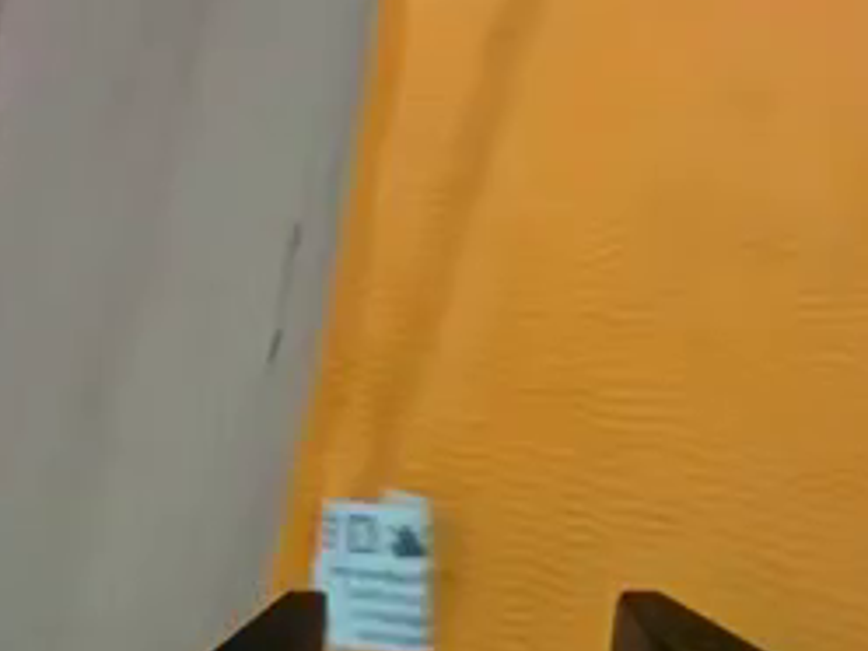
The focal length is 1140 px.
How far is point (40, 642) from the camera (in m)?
0.19
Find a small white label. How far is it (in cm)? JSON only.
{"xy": [376, 582], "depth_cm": 16.3}
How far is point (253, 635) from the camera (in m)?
0.10
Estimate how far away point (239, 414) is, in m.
0.18
